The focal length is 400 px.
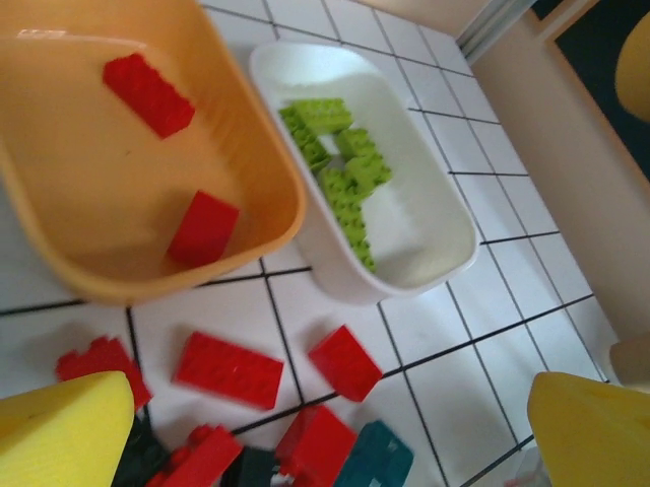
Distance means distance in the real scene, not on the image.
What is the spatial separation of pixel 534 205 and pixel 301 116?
1.319ft

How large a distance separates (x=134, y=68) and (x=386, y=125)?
23.7 centimetres

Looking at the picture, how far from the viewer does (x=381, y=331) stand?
0.345 meters

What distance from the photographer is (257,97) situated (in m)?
0.301

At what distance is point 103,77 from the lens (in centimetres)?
30.4

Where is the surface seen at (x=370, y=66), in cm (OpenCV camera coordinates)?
(4.7, -18.1, 40.3)

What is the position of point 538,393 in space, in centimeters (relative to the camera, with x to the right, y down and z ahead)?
(4.9, 3.4, 9.1)

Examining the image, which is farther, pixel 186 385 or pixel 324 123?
pixel 324 123

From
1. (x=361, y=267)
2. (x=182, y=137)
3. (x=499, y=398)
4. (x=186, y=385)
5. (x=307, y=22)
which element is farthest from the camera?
(x=307, y=22)

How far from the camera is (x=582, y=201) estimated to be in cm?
62.9

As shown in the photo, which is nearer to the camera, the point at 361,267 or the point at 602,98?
the point at 361,267

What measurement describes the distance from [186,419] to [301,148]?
0.238 m

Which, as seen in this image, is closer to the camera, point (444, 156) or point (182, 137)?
point (182, 137)

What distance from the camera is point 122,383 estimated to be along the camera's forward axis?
3.56 inches

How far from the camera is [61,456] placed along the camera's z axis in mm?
70

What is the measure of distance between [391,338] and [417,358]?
0.031 meters

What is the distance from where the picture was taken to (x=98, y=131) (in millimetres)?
288

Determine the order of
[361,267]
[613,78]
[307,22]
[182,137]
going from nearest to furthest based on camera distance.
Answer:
[361,267], [182,137], [307,22], [613,78]

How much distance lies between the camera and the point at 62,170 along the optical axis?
263 millimetres

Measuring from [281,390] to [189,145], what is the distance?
0.203 m

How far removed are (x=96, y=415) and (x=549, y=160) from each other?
2.431 ft

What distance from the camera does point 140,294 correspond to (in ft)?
0.646

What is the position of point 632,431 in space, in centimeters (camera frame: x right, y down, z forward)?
(5.1, 3.1, 6.5)
